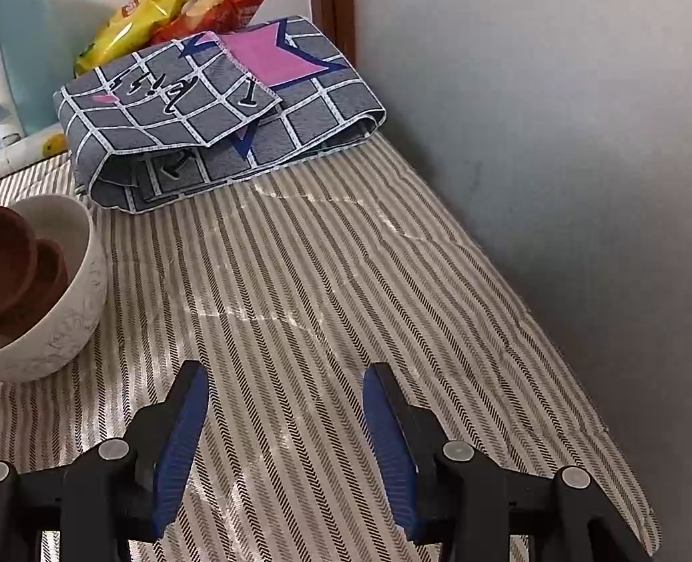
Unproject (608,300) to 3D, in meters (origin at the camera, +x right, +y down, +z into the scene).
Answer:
(0.226, 0.018, 0.298)

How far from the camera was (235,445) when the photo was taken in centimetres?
18.1

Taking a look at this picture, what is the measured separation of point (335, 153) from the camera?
330mm

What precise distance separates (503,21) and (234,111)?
252mm

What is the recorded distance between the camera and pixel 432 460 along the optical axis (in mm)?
76

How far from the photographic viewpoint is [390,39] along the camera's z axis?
0.464m

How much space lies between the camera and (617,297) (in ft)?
0.947

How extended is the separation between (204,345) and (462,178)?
1.161 feet

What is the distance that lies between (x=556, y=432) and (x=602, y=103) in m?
0.227

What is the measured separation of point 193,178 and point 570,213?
0.314m

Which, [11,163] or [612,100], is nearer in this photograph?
[612,100]

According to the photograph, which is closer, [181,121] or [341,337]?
[341,337]

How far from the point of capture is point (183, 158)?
11.72 inches

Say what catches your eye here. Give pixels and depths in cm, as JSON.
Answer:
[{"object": "striped quilted cover", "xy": [311, 280], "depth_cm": 24.6}]

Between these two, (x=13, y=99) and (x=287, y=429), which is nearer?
(x=287, y=429)

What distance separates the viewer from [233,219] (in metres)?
0.277

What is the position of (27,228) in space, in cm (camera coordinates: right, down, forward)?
(-17.8, -2.9, 17.9)

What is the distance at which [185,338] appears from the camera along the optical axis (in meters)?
0.217
